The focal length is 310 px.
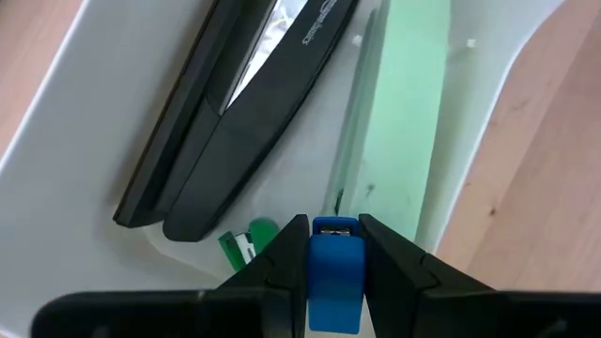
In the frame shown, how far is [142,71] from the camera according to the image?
0.375 feet

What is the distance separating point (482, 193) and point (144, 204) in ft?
0.55

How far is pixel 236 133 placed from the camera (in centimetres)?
12.5

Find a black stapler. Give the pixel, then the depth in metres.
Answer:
(243, 103), 0.126 metres

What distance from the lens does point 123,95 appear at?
0.361 feet

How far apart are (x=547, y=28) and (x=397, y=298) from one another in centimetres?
19.4

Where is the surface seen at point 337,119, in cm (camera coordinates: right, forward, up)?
(1.8, 16.0, 2.8)

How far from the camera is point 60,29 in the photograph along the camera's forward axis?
6.37 inches

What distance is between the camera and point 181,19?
123 millimetres

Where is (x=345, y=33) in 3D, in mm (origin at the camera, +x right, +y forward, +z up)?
(22, 156, 71)

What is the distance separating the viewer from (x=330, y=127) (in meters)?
0.16

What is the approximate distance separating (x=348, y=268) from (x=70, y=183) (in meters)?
0.09

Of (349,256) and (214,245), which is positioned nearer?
(349,256)

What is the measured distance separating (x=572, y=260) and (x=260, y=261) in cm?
18.5

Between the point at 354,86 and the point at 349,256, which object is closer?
the point at 349,256

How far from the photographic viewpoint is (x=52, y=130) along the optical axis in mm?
89

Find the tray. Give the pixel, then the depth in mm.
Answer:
[84,141], 101 mm

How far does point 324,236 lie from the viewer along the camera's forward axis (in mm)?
91

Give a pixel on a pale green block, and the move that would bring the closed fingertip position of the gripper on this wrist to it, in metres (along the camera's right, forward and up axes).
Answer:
[404, 122], offset (0.029, 0.007, 0.038)

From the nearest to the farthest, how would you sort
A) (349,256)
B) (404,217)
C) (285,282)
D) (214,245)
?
(285,282), (349,256), (404,217), (214,245)
